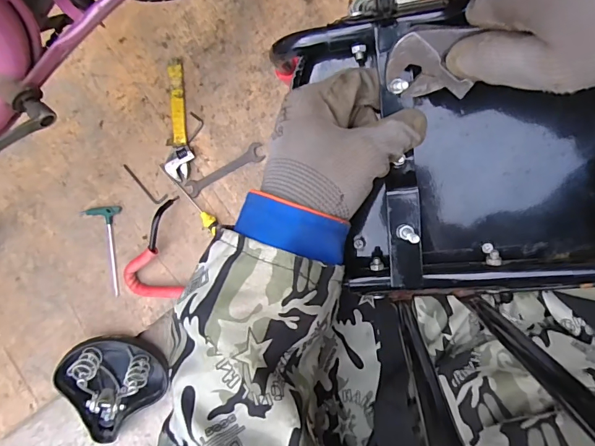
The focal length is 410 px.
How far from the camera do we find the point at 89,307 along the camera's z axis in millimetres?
869

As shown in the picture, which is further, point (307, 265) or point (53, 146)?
point (53, 146)

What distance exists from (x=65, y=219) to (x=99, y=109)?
24.6 centimetres

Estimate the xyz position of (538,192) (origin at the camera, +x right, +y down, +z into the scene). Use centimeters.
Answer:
(17.3, -2.3, 29.9)

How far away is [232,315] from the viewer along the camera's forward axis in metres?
0.230

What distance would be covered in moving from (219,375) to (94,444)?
2.812 ft

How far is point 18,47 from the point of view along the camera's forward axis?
0.493 metres

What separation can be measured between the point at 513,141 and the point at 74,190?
32.75 inches

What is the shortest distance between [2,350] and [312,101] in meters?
0.981

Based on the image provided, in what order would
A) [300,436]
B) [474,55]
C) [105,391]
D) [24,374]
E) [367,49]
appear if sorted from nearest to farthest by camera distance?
[474,55] < [300,436] < [367,49] < [105,391] < [24,374]

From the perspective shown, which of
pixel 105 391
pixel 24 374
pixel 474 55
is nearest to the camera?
pixel 474 55

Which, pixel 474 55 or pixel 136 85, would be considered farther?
pixel 136 85

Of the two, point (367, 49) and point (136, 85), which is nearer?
point (367, 49)

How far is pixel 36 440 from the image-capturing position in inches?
35.81

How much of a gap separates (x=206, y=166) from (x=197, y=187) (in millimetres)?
47

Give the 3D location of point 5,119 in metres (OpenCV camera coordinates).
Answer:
(-0.425, -0.151, 0.577)

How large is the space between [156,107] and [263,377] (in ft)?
2.380

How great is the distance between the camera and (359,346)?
352mm

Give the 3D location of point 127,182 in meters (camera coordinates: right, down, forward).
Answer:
(-0.355, -0.085, 0.839)

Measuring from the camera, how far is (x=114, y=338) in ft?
2.871

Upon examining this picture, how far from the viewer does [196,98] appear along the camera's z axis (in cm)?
80.6

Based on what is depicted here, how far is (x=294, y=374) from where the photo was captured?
253mm

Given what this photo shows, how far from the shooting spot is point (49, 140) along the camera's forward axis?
2.790 feet
